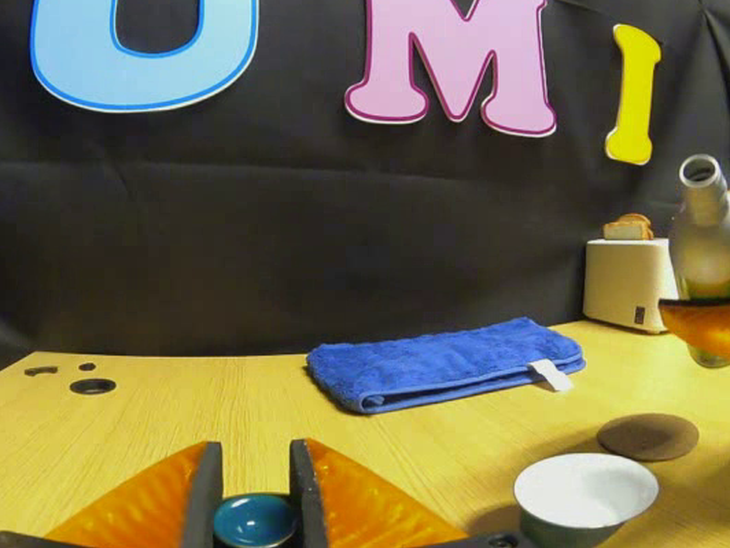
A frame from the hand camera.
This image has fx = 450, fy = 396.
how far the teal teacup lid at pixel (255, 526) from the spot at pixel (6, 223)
54.2 centimeters.
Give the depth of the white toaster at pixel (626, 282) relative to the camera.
69.0 centimeters.
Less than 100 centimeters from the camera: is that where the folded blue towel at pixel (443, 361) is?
Yes.
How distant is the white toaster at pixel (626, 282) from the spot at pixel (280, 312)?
60.0 centimeters.
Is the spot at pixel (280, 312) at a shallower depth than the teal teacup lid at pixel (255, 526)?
No.
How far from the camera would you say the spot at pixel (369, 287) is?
63.0 centimeters.
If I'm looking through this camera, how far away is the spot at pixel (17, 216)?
41.7 centimeters.
